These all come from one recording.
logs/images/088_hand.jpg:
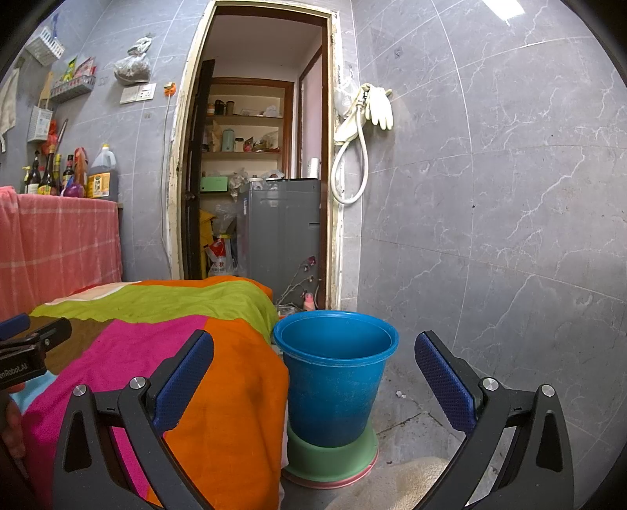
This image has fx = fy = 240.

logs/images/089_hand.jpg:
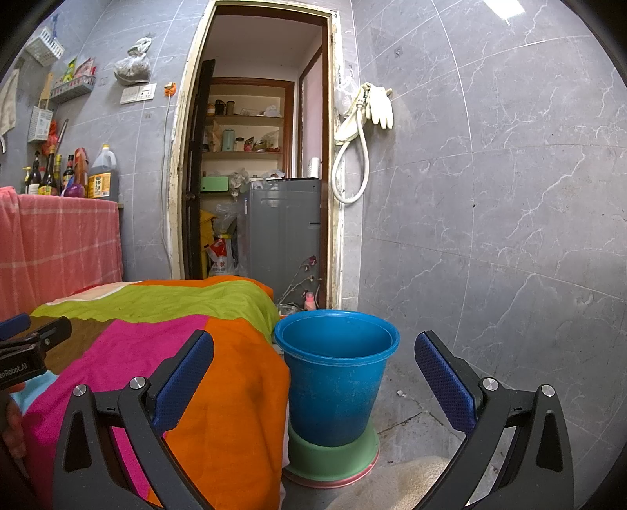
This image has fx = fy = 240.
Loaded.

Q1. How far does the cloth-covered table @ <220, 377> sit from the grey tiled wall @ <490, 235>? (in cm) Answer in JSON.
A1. {"result_cm": 64.2}

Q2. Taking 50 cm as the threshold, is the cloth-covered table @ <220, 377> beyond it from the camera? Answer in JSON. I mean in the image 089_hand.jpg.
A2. {"result": false}

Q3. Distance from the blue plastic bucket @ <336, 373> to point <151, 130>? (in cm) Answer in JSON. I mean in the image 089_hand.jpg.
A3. {"result_cm": 106.5}

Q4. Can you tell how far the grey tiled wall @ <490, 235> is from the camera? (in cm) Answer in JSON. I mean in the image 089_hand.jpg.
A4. {"result_cm": 48.7}

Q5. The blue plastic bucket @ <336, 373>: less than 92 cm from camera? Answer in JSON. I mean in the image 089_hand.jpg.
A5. {"result": true}

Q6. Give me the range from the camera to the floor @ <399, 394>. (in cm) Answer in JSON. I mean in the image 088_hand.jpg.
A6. {"result_cm": 78.0}

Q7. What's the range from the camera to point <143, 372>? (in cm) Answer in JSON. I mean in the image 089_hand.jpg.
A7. {"result_cm": 19.1}

